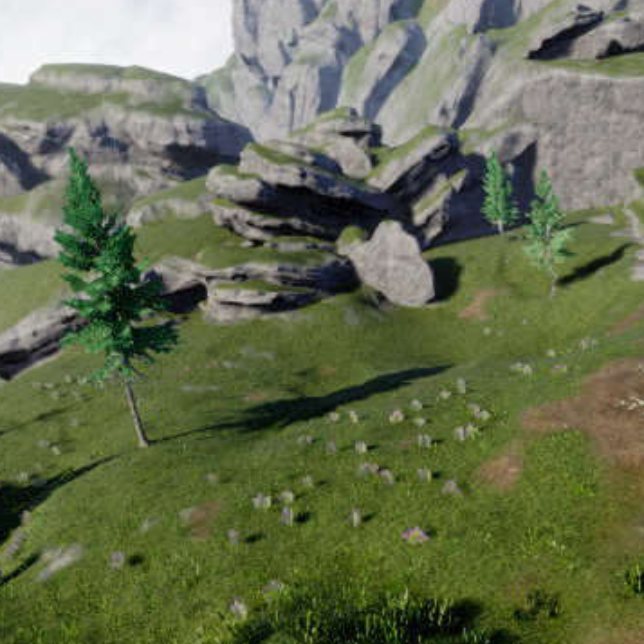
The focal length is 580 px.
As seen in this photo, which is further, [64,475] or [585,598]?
[64,475]

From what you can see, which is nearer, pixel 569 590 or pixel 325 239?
pixel 569 590

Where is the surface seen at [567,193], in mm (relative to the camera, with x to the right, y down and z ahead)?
(31186, -16403, 71808)

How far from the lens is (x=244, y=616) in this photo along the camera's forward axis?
54.9ft

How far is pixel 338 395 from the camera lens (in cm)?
3668

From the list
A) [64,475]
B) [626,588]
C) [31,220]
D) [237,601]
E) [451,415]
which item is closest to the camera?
[626,588]

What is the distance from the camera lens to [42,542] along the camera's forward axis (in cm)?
2348

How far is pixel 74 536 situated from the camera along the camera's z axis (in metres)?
23.2

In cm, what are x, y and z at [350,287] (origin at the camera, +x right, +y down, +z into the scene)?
(300, -364, 5877)

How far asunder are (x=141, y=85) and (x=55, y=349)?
41054 mm

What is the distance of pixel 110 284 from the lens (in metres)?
28.4

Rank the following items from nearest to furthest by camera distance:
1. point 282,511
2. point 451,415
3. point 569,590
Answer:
point 569,590 < point 282,511 < point 451,415

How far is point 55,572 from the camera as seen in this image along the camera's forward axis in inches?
836

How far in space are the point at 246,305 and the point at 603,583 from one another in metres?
42.7

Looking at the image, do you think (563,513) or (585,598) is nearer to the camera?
(585,598)

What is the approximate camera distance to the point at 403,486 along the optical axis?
821 inches

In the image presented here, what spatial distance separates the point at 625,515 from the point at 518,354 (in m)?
28.2

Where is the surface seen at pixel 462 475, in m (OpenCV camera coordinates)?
(5.08, 5.46, 20.92)

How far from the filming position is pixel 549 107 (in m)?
69.1

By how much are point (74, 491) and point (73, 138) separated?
60517 mm

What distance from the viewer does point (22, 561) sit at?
22.7m

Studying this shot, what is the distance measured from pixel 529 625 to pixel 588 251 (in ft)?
160

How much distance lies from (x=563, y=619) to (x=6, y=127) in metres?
81.9
